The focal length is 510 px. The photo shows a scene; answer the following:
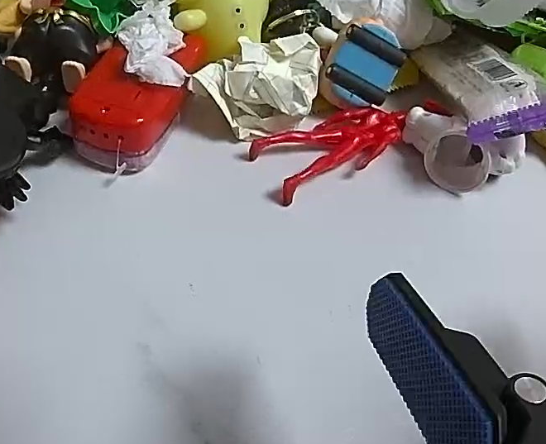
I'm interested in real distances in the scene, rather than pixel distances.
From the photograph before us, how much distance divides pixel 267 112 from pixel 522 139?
0.12 m

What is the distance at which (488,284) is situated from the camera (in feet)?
0.65

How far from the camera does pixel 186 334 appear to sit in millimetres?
167

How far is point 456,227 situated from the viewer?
0.705ft

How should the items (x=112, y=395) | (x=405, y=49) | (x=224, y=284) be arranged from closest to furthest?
1. (x=112, y=395)
2. (x=224, y=284)
3. (x=405, y=49)

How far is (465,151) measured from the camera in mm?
216

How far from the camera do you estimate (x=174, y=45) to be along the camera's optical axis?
0.699 ft

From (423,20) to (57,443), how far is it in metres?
0.25

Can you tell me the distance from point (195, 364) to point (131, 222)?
63 mm

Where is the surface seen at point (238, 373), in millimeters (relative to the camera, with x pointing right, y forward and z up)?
(-10, 161, -49)

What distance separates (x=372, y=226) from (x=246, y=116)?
7.4cm

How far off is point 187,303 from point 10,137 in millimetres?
85

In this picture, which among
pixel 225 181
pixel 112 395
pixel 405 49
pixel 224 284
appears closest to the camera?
pixel 112 395

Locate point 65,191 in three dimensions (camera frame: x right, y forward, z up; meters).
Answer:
(-0.083, 0.194, 0.011)

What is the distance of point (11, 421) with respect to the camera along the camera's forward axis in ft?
0.44

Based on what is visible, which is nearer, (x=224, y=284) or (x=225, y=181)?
(x=224, y=284)

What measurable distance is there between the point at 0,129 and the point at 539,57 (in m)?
0.25

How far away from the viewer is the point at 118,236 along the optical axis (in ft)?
0.61

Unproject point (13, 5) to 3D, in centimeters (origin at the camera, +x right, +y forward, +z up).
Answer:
(-13.4, 22.7, 11.3)

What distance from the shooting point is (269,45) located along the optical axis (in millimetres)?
226

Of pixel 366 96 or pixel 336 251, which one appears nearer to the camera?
pixel 336 251

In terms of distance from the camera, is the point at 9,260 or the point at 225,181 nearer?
the point at 9,260

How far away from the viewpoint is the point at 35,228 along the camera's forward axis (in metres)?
0.18
